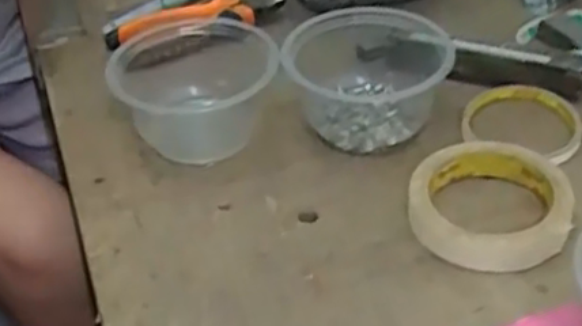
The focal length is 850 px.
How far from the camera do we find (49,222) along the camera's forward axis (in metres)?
0.746

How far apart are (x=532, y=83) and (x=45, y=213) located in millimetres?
422

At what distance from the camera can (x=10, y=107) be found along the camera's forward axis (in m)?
0.950

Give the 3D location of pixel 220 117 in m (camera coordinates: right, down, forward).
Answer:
(-0.052, -0.034, 0.637)

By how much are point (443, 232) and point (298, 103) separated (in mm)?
165

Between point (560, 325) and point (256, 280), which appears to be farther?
point (256, 280)

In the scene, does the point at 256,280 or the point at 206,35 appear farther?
the point at 206,35

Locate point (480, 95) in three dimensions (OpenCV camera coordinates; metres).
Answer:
(0.139, -0.049, 0.621)

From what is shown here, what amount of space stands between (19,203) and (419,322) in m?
0.413

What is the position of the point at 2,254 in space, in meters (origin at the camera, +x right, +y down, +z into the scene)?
(-0.254, 0.081, 0.758)

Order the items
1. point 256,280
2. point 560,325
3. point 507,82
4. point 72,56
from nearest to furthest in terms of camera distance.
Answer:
1. point 560,325
2. point 256,280
3. point 507,82
4. point 72,56

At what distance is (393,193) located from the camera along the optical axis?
21.43 inches

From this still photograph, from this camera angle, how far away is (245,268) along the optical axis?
0.514m

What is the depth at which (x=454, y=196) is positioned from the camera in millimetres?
562

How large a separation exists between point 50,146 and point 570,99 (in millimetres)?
592

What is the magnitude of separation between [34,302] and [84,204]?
25.2cm

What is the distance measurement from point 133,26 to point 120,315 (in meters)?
0.266

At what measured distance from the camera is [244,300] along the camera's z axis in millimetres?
496

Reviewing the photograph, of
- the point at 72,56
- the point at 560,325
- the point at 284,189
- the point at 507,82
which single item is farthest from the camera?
the point at 72,56

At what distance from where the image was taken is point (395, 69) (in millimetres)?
648

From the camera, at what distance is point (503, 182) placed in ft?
1.827

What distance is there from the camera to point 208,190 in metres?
0.569

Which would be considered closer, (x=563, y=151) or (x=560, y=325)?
(x=560, y=325)
